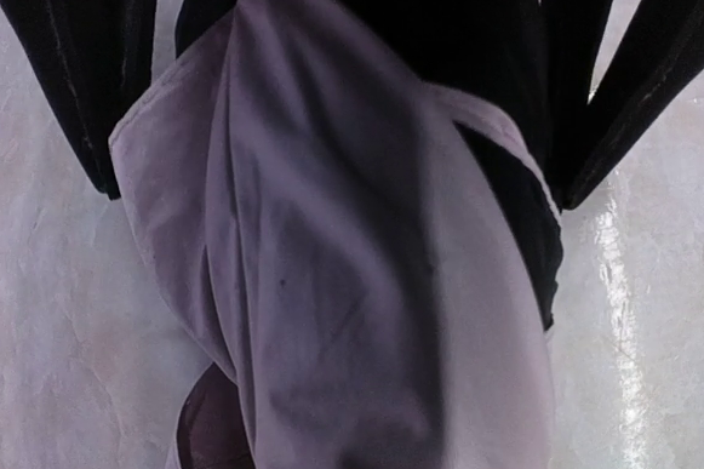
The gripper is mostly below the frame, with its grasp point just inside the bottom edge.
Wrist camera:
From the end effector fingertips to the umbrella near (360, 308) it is 0.058 m.
